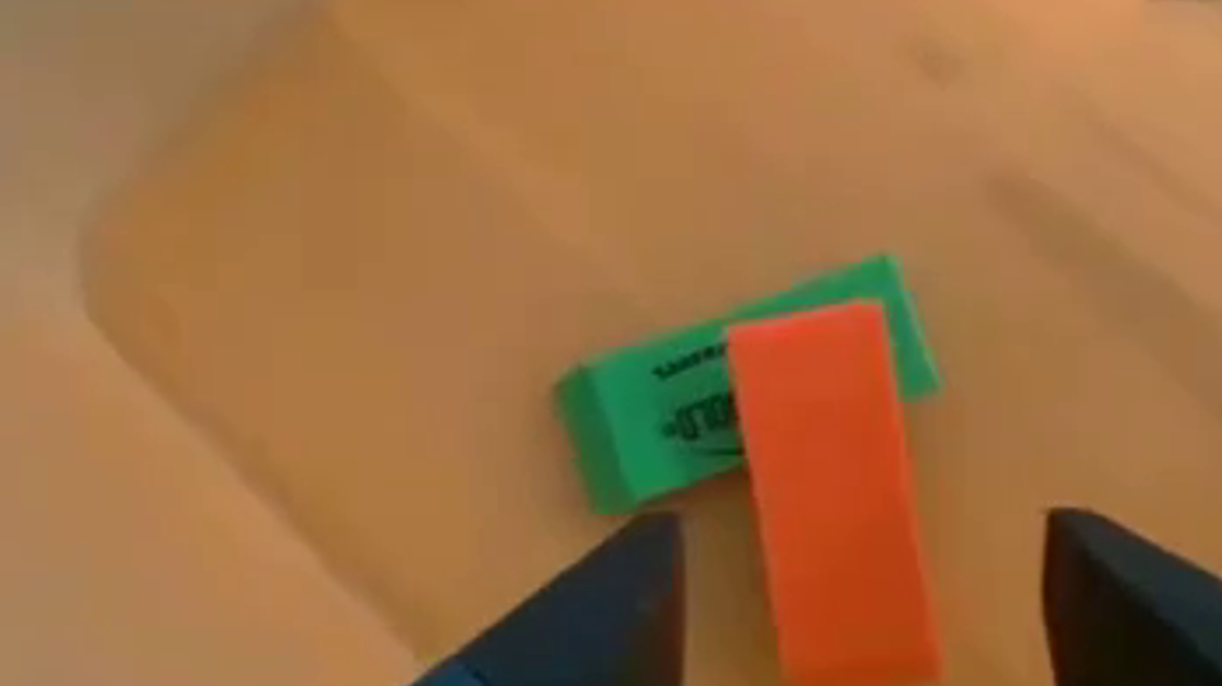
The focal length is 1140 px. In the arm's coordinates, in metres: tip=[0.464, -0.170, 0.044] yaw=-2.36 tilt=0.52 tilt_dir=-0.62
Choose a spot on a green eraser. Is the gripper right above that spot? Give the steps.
Green eraser: at (646, 397)
Spot straight below the gripper: (881, 551)
Offset right in the picture ≈ -0.030 m
Offset up in the picture ≈ 0.020 m
Picture right, in the arm's axes = (cos(yaw), sin(yaw)) = (cos(-2.36), sin(-2.36)) = (-0.710, -0.704)
Picture up, in the arm's axes = (-sin(yaw), cos(yaw)) = (0.704, -0.710)
Move = offset right × picture right + offset up × picture up = -0.030 × (-0.710, -0.704) + 0.020 × (0.704, -0.710) = (0.035, 0.007) m
Goal = tip + move = (0.464, -0.170) + (0.035, 0.007) = (0.499, -0.163) m
Distance to move = √(0.035² + 0.007²) = 0.036 m
Lined up (within 0.02 m)? 0.036 ≥ 0.02, so no
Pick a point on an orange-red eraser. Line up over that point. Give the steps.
Orange-red eraser: at (814, 376)
Spot straight below the gripper: (881, 551)
Offset right in the picture ≈ -0.008 m
Offset up in the picture ≈ 0.022 m
Picture right, in the arm's axes = (cos(yaw), sin(yaw)) = (cos(-2.36), sin(-2.36)) = (-0.710, -0.704)
Picture up, in the arm's axes = (-sin(yaw), cos(yaw)) = (0.704, -0.710)
Move = offset right × picture right + offset up × picture up = -0.008 × (-0.710, -0.704) + 0.022 × (0.704, -0.710) = (0.021, -0.010) m
Goal = tip + move = (0.464, -0.170) + (0.021, -0.010) = (0.485, -0.180) m
Distance to move = √(0.021² + (-0.010)²) = 0.023 m
Already lined up (within 0.02 m)? 0.023 ≥ 0.02, so no
